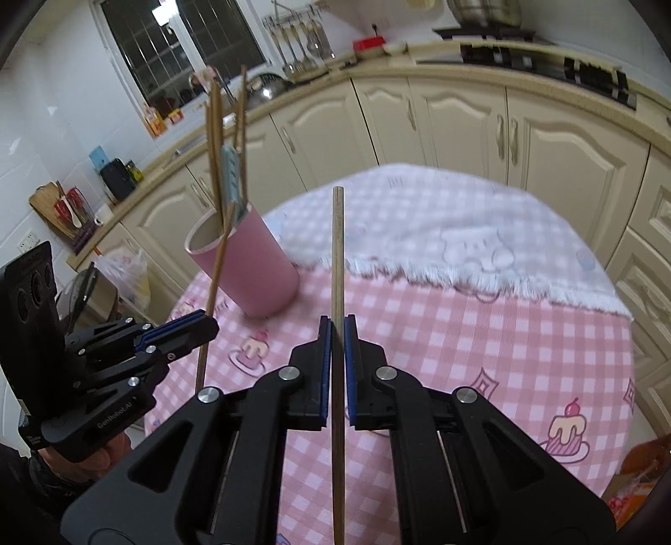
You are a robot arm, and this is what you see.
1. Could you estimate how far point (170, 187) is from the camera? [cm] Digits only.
94.2
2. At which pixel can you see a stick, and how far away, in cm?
(338, 260), 14.0 cm
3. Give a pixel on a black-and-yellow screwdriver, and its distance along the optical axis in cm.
No black-and-yellow screwdriver in view.
